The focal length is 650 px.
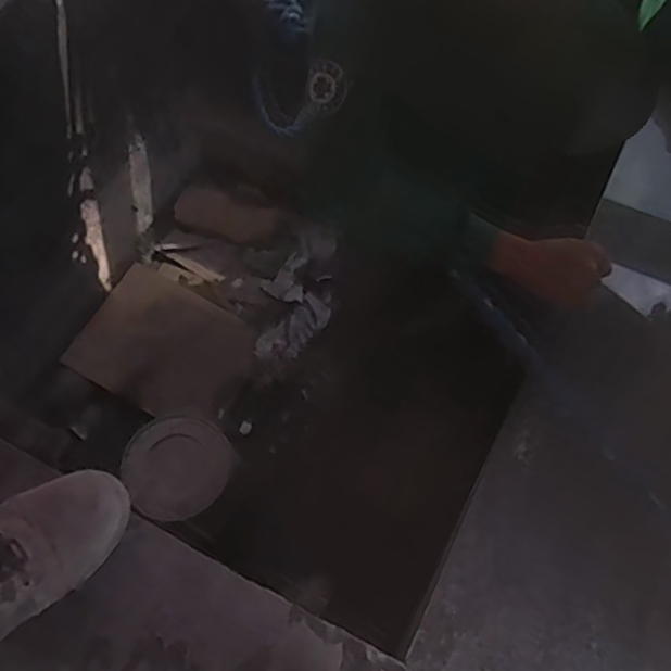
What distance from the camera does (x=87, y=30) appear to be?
1498 millimetres

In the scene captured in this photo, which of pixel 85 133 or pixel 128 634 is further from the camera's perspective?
pixel 85 133

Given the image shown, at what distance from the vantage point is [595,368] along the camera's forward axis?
0.754 metres

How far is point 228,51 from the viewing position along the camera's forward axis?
2.041 metres

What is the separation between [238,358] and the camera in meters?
2.046

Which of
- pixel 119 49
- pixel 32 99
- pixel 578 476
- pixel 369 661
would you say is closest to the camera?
pixel 369 661

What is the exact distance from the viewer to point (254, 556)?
200.7cm

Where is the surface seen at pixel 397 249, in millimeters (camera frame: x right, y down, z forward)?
(193, -266, 2006)

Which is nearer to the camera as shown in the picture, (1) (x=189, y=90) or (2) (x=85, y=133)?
(2) (x=85, y=133)

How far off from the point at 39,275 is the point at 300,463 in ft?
3.034

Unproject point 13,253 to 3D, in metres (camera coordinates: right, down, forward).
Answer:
(-0.782, -0.199, 1.580)

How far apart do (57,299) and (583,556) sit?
1.611m

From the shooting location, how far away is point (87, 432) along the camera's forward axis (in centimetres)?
200.1

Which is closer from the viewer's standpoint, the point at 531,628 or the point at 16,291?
the point at 531,628

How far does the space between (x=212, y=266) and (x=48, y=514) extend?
163.3 centimetres

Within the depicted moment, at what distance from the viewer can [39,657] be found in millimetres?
638

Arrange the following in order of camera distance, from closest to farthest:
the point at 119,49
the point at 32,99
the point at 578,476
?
the point at 578,476 → the point at 32,99 → the point at 119,49

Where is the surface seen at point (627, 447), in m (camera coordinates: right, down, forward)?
(0.327, 0.126, 0.729)

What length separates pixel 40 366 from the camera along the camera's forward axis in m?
1.942

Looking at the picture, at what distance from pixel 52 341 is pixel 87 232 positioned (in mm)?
352

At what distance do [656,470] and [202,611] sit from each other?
0.512m

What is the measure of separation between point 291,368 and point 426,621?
4.619 ft

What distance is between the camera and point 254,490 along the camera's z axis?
2009 mm
